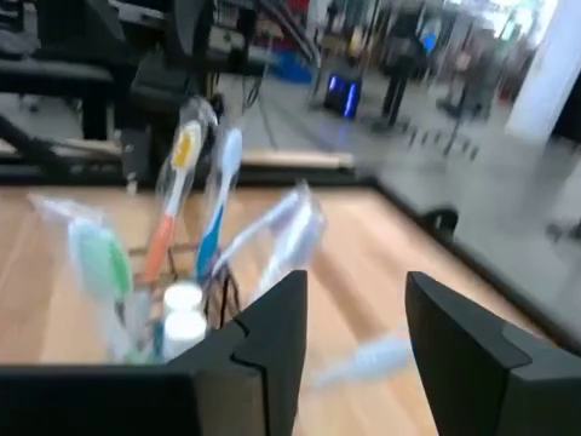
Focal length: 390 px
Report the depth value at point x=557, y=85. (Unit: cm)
Approx. 472.9cm.
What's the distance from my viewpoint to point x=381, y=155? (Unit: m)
Approx. 4.016m.
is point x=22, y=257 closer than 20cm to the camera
No.
